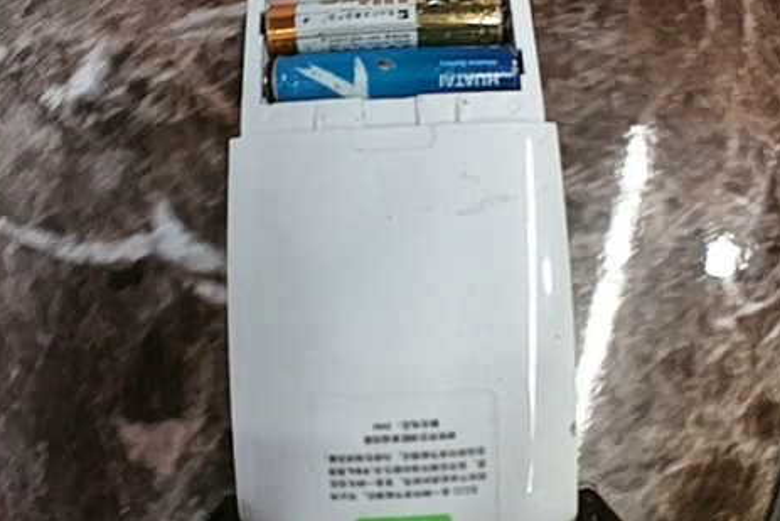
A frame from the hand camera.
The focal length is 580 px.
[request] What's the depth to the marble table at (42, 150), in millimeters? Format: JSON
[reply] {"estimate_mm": 111}
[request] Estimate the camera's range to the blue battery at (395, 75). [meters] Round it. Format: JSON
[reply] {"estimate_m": 0.10}
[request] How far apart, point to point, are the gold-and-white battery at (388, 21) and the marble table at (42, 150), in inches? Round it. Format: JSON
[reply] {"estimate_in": 3}
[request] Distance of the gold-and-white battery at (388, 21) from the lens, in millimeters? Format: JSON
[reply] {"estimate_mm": 99}
